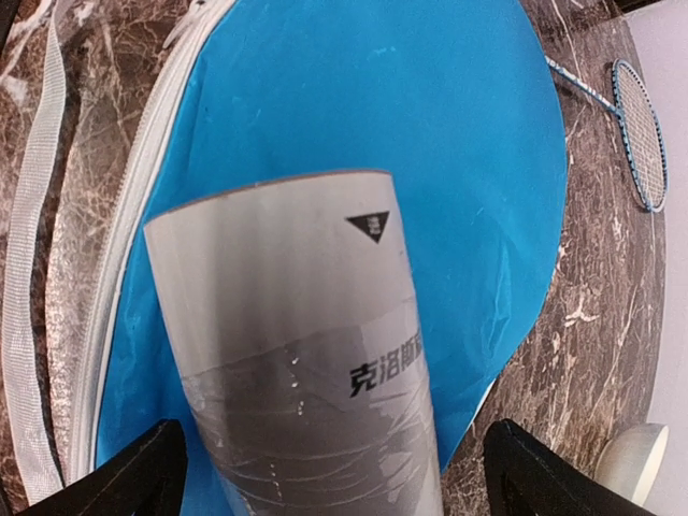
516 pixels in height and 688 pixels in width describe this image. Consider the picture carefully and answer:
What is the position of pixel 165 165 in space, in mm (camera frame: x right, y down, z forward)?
(-53, -29, 105)

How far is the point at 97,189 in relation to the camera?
4.27 inches

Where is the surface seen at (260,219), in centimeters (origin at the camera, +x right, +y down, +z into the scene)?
(-1.4, -0.7, 6.8)

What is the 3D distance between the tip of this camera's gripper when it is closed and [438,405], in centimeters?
8.3

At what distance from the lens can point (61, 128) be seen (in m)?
0.101

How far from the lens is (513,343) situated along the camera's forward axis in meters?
0.180

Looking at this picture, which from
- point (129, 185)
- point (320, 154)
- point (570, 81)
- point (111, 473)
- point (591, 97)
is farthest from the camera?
point (591, 97)

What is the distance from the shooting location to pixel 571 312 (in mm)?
242

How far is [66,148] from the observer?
0.102 meters

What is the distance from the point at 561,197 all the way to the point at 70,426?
27.4 centimetres

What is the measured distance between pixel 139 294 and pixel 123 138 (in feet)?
0.185

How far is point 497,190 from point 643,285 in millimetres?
339

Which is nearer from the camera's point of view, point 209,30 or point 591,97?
point 209,30

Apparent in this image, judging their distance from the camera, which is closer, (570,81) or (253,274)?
(253,274)

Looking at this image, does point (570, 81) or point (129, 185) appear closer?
point (129, 185)

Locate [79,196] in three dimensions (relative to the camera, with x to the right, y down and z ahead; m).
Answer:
(-0.088, -0.022, 0.106)

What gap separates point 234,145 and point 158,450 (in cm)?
9.6

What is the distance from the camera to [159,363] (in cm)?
11.0

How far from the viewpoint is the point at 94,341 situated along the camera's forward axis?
0.338ft

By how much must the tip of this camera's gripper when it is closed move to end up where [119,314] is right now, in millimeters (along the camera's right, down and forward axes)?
(-69, -34, 10)

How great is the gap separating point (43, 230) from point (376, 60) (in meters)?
0.143

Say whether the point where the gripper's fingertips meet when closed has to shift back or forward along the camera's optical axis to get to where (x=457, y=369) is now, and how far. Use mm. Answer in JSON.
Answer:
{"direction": "forward", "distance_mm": 70}

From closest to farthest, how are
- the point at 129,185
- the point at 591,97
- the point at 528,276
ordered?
the point at 129,185, the point at 528,276, the point at 591,97

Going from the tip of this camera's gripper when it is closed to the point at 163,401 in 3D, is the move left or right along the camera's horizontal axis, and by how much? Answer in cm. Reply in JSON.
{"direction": "left", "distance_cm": 5.9}

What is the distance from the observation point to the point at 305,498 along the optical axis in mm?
72

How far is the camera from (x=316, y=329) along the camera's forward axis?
2.77 inches

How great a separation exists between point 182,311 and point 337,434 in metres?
0.042
